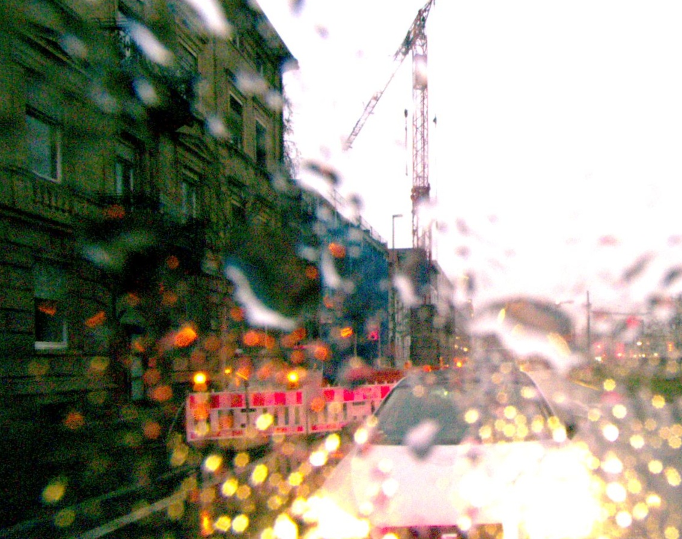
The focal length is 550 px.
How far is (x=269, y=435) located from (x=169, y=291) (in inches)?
298

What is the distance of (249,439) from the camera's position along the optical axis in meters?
10.4

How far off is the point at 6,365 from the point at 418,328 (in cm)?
2602

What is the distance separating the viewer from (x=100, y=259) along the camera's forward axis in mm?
15108

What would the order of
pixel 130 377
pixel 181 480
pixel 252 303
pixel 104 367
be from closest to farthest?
pixel 181 480 → pixel 104 367 → pixel 130 377 → pixel 252 303

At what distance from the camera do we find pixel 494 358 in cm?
1842

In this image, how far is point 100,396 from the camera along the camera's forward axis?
47.7 ft

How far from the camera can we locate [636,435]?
9.26 meters

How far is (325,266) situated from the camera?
26.0 m

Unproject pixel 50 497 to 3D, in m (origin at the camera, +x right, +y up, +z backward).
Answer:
(-3.55, -3.00, -7.93)

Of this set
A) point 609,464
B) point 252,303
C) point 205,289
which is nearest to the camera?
point 609,464

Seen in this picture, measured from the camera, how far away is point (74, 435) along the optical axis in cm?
1293

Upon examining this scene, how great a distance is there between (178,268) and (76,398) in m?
4.09

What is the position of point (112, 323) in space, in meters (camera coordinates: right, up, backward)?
(-5.59, -1.59, -16.51)

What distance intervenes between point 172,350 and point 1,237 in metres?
5.70

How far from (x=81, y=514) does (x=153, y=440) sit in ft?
13.4

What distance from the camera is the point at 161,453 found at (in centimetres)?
1070

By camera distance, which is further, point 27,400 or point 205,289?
point 205,289

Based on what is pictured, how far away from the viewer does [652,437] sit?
8.90 m

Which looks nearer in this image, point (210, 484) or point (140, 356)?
point (210, 484)

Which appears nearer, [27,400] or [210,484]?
[210,484]

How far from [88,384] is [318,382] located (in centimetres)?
983

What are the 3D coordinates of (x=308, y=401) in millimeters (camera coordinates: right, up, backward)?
(-531, -2647, -11171)
